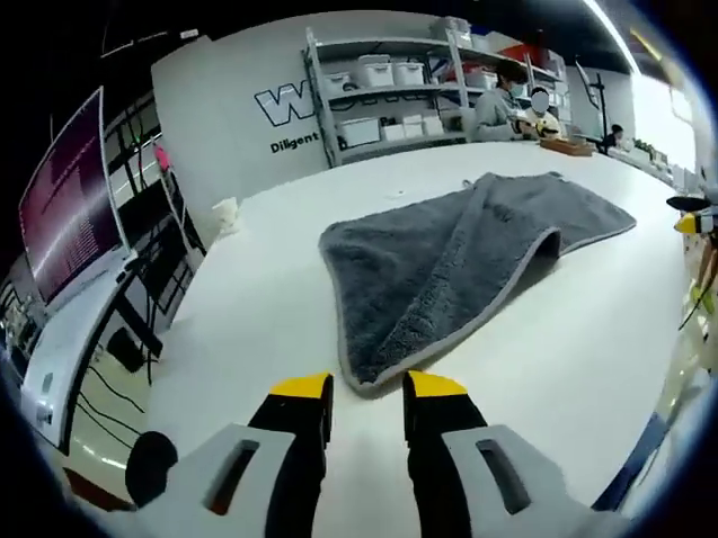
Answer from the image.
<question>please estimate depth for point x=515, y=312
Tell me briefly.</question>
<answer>Around 19.3 centimetres.</answer>
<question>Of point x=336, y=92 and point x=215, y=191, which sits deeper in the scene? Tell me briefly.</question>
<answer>Farther: point x=215, y=191</answer>
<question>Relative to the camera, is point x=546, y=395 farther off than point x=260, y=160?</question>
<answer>no</answer>
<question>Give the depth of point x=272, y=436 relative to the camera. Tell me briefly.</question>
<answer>Roughly 6.4 centimetres.</answer>
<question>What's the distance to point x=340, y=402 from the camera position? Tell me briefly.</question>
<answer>I'd say 16.4 centimetres.</answer>
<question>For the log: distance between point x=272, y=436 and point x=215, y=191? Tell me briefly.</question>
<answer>About 267.0 centimetres, straight-line.</answer>
